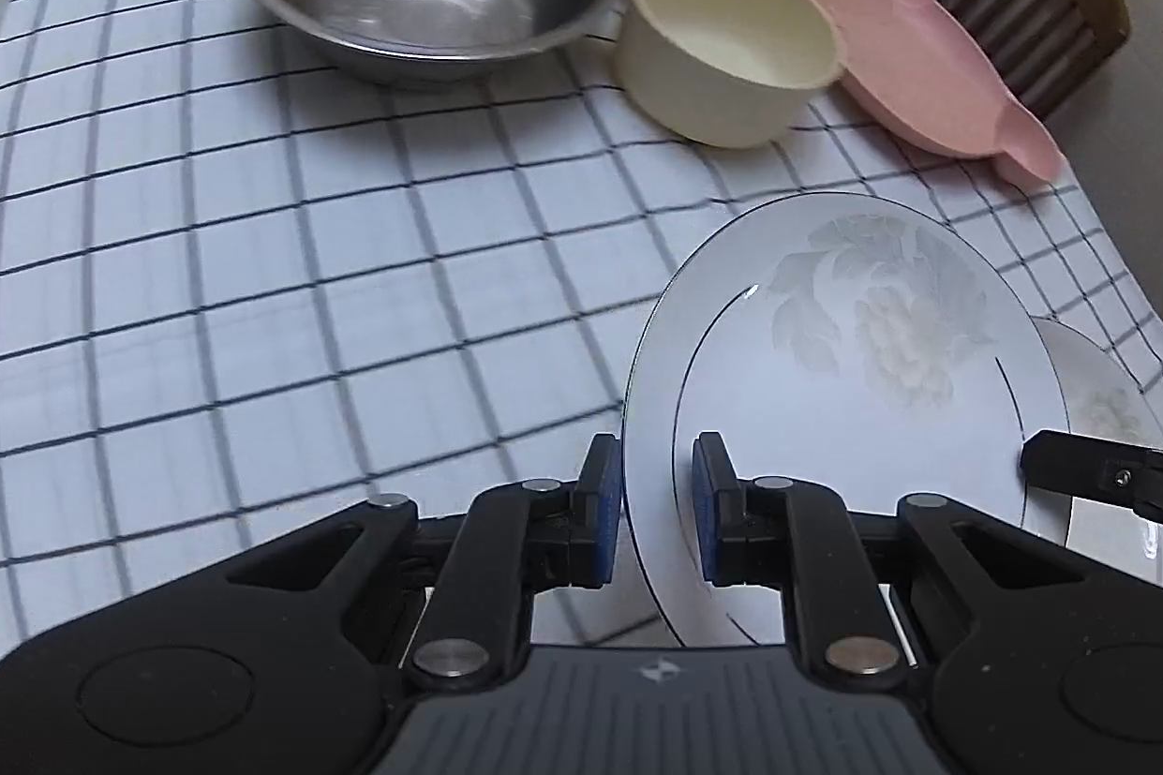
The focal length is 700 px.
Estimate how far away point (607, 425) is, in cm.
24.9
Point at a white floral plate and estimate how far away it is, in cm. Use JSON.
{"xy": [842, 397], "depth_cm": 17.9}
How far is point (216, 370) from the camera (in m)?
0.204
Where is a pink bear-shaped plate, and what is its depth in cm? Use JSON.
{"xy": [918, 60], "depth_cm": 45.3}
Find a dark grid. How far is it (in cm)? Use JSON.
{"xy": [244, 240], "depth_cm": 23.1}
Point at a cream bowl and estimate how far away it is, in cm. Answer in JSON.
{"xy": [725, 42], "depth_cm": 36.8}
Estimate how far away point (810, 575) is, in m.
0.075
